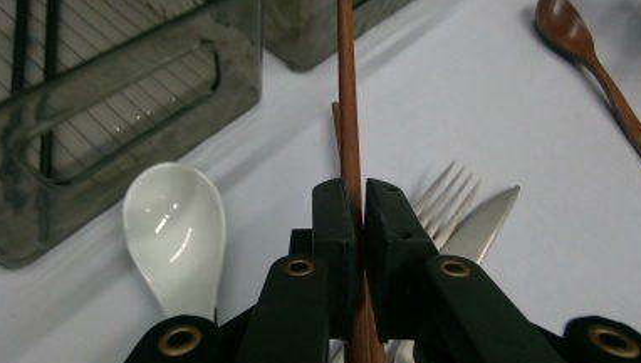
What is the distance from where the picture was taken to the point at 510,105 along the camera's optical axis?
25.0cm

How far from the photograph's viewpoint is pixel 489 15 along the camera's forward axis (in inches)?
11.97

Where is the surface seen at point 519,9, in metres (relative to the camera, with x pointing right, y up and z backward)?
(0.174, 0.150, -0.316)

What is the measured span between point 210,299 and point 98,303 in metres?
0.048

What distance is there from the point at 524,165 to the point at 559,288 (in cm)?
7.6

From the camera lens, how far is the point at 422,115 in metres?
0.233

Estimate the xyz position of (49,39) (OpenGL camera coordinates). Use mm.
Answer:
(-164, 86, -218)

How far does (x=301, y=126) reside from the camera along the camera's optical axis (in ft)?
0.699

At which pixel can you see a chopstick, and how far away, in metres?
[348, 111], 0.119 metres

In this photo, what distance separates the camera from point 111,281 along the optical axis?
0.507ft

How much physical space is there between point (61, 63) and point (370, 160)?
18.8cm

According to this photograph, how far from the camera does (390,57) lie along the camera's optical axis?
257mm

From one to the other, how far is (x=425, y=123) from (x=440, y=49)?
7.8 centimetres

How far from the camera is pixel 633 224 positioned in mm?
211

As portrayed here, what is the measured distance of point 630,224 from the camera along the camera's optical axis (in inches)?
8.28

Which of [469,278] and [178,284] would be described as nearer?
[469,278]

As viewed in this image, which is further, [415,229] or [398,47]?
[398,47]

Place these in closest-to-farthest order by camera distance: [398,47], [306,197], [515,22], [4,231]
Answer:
[4,231], [306,197], [398,47], [515,22]
